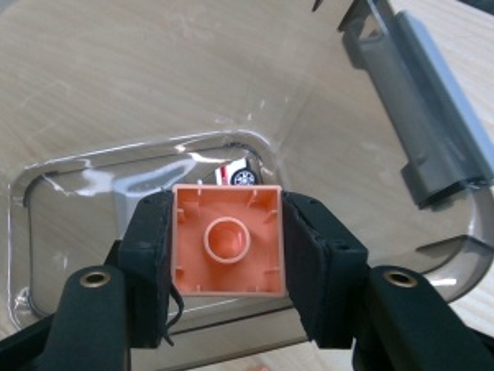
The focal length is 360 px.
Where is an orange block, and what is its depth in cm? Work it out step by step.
Position in the image: (222, 225)
Endpoints: (228, 186), (228, 294)
Span in the image = 294 - 186 = 108 px
Physical span ≈ 3.1 cm
Depth = focal length × physical span / span in the image = 360 × 3.1 / 108 = 10.3 cm
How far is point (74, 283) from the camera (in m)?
0.069
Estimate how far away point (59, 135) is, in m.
0.269
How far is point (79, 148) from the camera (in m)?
0.266
